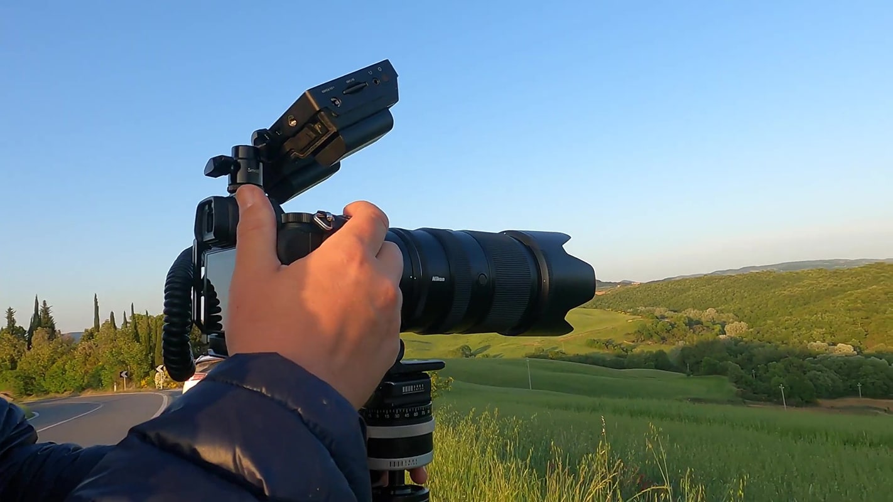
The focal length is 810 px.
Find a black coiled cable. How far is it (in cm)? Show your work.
Pixel: (178, 318)
Opposite edges: (178, 381), (185, 249)
Span in the image = √((185 - 178)² + (381 - 249)²) = 132 px
True span ≈ 11.3 cm
Depth = focal length · true span / span in the image = 810 · 11.3 / 132 = 69.3 cm
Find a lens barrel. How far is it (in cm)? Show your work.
Pixel: (488, 282)
Opposite edges: (401, 278), (594, 287)
Span in the image = √((594 - 401)² + (287 - 278)²) = 193 px
True span ≈ 17.3 cm
Depth = focal length · true span / span in the image = 810 · 17.3 / 193 = 72.6 cm
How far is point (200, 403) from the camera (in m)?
0.59
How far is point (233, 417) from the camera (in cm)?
58.5
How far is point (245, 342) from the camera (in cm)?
60.2
